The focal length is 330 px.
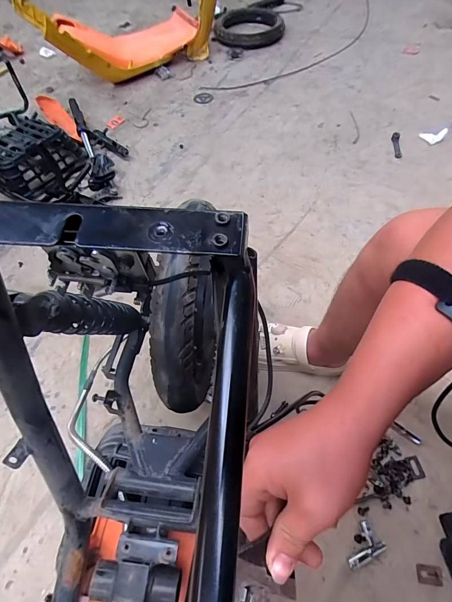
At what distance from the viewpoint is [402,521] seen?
0.648m

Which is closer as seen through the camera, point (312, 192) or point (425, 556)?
point (425, 556)

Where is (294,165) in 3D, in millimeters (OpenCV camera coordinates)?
(240, -480, 1180)

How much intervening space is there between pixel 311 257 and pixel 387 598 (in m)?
0.757

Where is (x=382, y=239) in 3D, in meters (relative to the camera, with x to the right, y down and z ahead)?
(0.174, -0.069, 0.373)

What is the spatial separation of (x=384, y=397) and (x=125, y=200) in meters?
1.067

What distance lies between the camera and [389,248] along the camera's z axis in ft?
1.167

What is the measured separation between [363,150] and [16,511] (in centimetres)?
144.0

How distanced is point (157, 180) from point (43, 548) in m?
1.050

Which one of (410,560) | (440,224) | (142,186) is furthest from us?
(142,186)

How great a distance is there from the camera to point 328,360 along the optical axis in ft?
2.416

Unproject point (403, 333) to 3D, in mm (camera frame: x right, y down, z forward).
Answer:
(134, 25, 252)

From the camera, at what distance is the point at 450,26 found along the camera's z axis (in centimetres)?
164.8

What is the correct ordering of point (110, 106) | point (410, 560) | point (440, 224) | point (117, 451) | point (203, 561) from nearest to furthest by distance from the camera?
point (203, 561) → point (440, 224) → point (117, 451) → point (410, 560) → point (110, 106)

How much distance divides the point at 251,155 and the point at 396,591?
1230 millimetres

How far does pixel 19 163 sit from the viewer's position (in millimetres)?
1139

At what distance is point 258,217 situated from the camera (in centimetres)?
104.6

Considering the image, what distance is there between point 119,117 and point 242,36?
75.0 centimetres

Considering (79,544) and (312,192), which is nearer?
(79,544)

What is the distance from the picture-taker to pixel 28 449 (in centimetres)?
34.7

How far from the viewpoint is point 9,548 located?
2.167 ft

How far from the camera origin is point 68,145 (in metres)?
1.199
